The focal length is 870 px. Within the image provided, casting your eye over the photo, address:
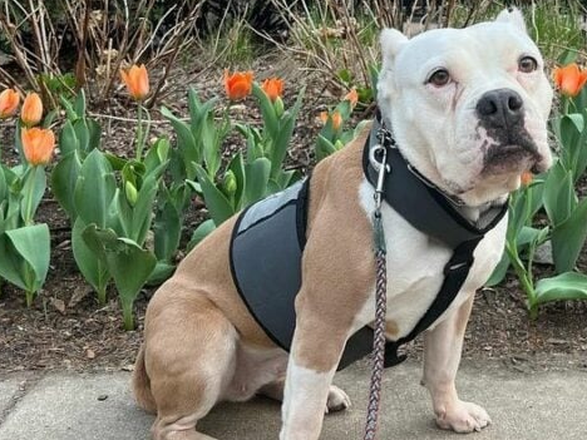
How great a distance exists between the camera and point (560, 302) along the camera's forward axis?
3.31m

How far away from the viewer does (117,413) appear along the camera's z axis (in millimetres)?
2875

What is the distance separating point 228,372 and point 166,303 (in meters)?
0.26

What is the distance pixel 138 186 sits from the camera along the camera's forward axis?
3794mm

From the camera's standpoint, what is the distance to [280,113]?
4110mm

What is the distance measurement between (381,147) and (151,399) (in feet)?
3.74

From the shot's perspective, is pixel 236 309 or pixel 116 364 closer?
pixel 236 309

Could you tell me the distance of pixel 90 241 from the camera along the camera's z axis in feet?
10.5

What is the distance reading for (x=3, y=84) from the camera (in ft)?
16.8

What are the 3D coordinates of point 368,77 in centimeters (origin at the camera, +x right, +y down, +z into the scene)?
(45, -87, 528)

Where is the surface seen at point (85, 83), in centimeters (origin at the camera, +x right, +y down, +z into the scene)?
(-125, -83, 539)

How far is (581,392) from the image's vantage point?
2817 mm

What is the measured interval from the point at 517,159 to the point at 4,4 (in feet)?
15.6

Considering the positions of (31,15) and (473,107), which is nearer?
(473,107)

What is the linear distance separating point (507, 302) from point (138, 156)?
1808 mm

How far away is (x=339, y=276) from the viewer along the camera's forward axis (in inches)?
83.7

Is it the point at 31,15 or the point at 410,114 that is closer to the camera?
the point at 410,114

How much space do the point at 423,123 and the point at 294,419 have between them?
821mm

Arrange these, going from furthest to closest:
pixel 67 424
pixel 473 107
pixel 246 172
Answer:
pixel 246 172 > pixel 67 424 > pixel 473 107

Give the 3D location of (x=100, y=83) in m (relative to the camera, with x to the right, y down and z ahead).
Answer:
(-1.17, -0.84, 5.43)

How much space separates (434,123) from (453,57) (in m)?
0.15

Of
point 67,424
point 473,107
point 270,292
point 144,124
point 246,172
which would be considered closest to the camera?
point 473,107

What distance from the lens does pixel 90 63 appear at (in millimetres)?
5523
